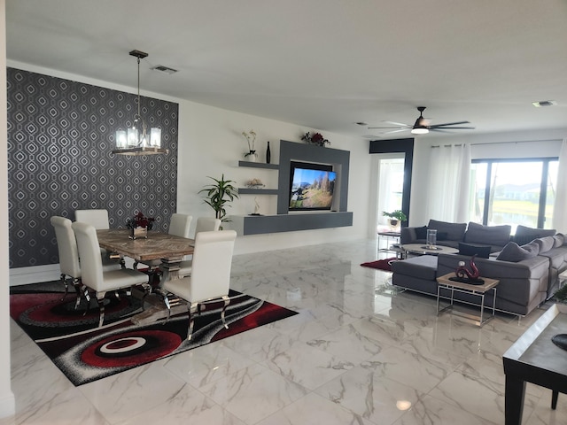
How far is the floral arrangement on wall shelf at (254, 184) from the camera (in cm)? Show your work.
Edge pixels: (245, 183), (264, 185)
Real span ≈ 37.7 cm
Span in pixels = sqrt((264 - 245)^2 + (185 - 183)^2) = 19 px
Focal length ≈ 380 px
Distance = focal length * real span / span in pixels = 380 * 37.7 / 19 = 754.0 cm
